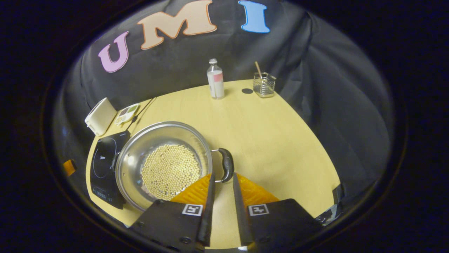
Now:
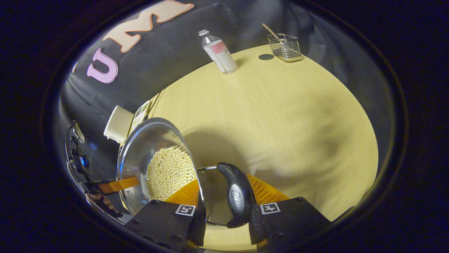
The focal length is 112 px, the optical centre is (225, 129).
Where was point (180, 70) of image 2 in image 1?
[177, 85]
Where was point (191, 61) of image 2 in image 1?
[188, 80]
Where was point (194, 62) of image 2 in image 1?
[190, 81]
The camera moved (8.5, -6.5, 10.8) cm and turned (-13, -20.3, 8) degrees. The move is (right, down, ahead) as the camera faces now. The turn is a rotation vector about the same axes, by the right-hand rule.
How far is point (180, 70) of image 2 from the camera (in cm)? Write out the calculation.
Match in image 1: (177, 85)
Lens distortion: too large to triangulate
Estimated depth ≈ 41.6 cm
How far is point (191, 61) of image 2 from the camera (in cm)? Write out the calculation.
Match in image 1: (188, 80)
Lens distortion: too large to triangulate
Estimated depth ≈ 38.6 cm
